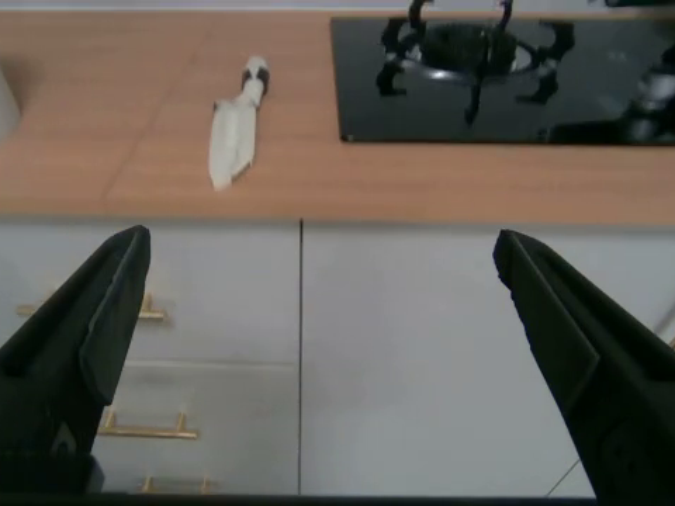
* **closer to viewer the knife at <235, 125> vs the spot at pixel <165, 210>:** the spot at pixel <165, 210>
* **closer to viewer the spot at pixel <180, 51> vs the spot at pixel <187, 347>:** the spot at pixel <187, 347>
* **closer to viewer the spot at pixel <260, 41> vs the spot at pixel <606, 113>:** the spot at pixel <606, 113>
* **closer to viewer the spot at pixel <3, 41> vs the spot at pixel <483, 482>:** the spot at pixel <3, 41>
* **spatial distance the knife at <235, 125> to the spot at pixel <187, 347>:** 25.0 cm
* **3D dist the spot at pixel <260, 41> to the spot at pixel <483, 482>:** 81.8 cm
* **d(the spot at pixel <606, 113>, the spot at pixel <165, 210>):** 43.7 cm
